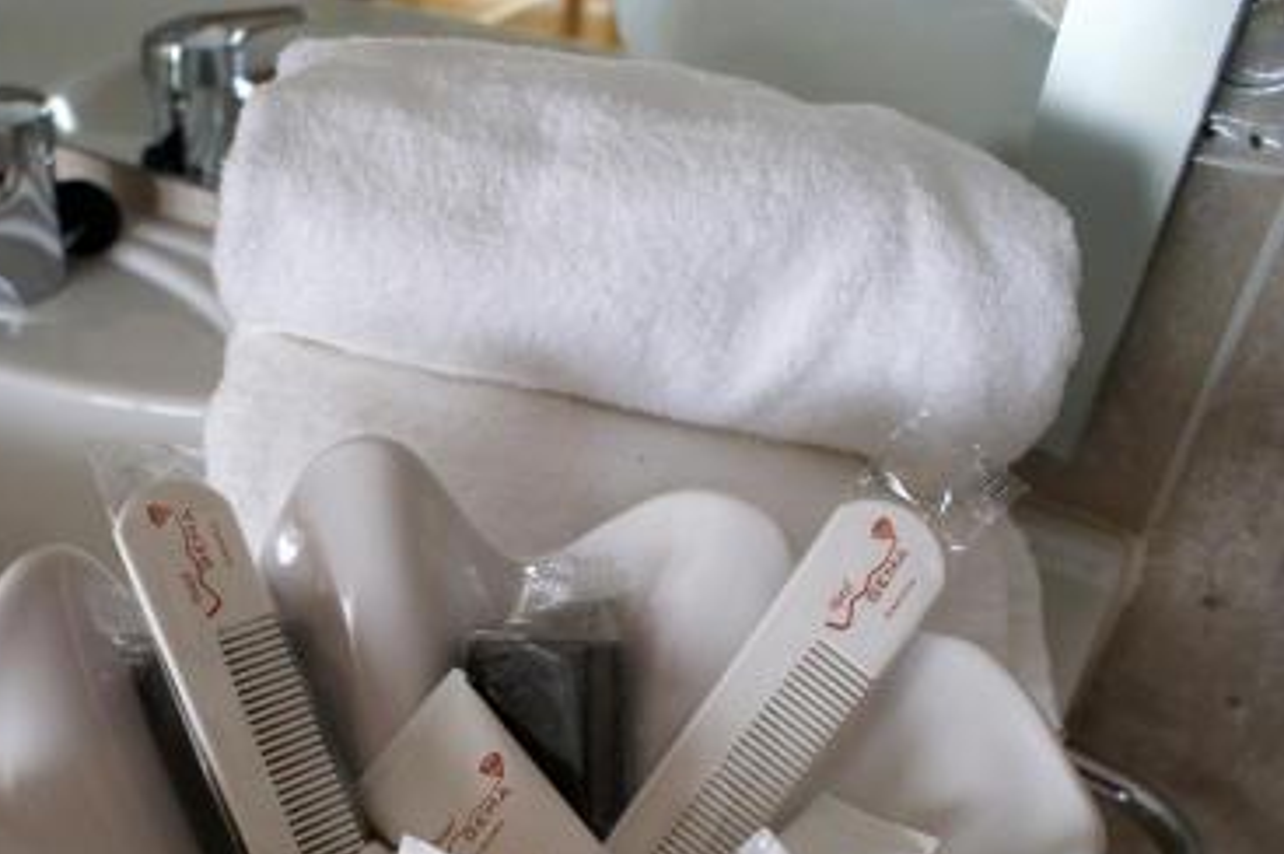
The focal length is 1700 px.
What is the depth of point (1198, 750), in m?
0.620
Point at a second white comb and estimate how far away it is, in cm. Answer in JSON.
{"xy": [243, 691], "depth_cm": 39.6}
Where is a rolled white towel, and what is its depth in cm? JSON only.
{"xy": [648, 239], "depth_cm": 48.7}
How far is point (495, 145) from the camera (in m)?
0.501
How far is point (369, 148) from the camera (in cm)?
50.6
